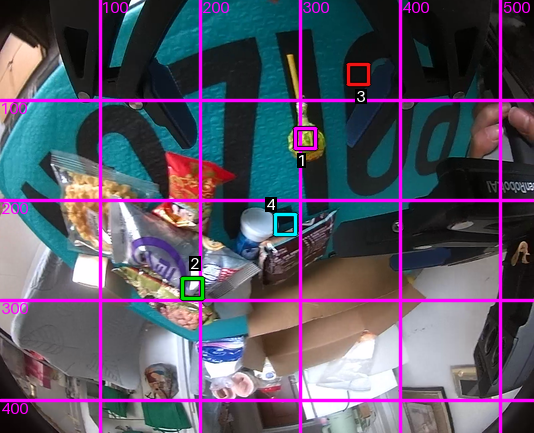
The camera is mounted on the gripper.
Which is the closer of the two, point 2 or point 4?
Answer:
point 2
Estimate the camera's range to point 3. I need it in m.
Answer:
~0.114 m
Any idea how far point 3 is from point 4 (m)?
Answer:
~0.156 m
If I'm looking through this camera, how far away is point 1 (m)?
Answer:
~0.126 m
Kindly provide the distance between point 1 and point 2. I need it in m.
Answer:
~0.129 m
